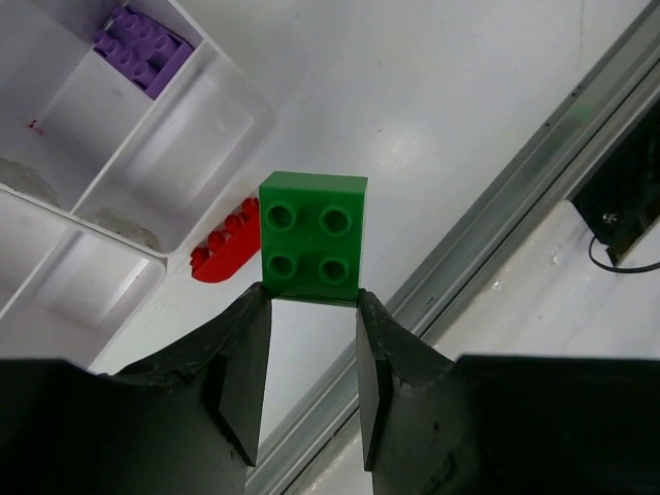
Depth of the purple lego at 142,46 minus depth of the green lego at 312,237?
7.7 centimeters
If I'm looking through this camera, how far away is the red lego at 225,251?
25.3 centimeters
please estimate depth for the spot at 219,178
25.7 centimeters
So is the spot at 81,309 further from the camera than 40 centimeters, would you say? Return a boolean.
false
